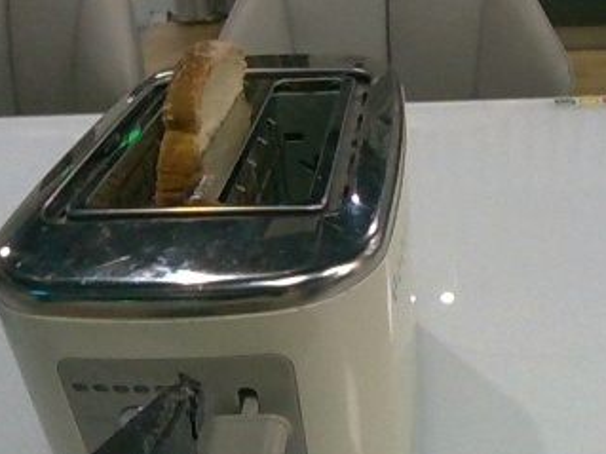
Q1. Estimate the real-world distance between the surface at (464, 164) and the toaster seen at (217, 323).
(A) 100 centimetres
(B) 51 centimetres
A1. B

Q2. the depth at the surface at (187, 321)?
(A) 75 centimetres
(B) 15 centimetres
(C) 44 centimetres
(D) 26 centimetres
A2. D

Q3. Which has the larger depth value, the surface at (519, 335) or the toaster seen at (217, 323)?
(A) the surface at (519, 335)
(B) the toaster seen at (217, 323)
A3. A

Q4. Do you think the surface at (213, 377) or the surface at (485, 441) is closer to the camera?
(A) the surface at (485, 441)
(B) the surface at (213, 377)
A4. B

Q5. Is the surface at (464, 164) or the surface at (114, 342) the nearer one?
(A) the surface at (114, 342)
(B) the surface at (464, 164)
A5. A

